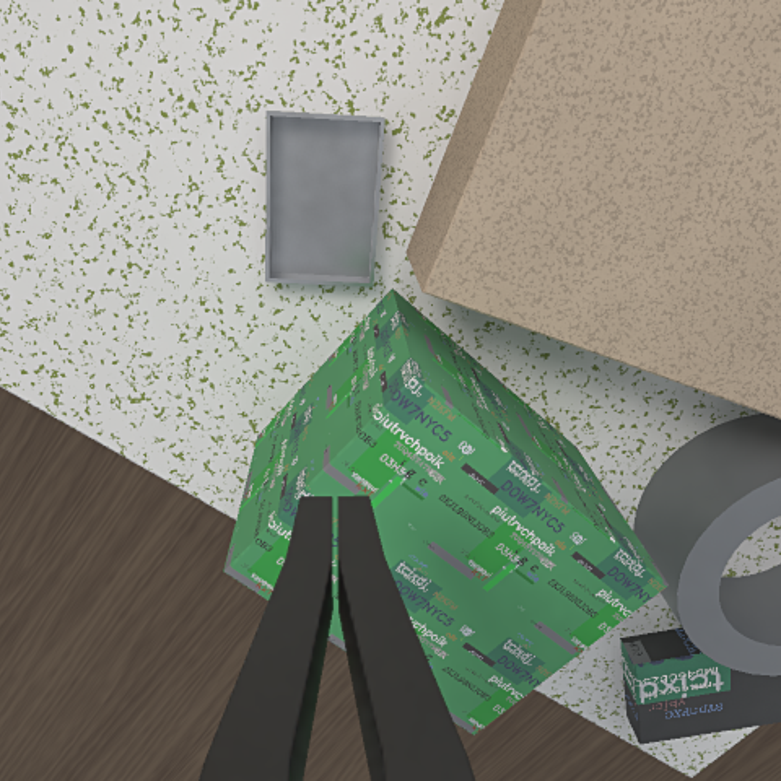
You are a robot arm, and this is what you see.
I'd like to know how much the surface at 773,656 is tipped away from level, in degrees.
0 degrees
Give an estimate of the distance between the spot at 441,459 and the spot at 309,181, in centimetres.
12.8 cm
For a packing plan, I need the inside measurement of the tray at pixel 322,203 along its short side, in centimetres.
4.1 cm
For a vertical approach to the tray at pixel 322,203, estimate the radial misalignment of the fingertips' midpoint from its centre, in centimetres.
4.2 cm
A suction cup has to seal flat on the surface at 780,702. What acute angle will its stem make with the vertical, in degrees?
0 degrees
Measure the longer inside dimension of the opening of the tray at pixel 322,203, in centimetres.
6.1 cm
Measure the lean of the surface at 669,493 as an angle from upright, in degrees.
0 degrees
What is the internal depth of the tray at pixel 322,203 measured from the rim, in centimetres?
1.0 cm
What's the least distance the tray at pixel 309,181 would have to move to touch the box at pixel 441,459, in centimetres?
0.8 cm
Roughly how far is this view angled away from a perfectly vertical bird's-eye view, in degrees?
24 degrees
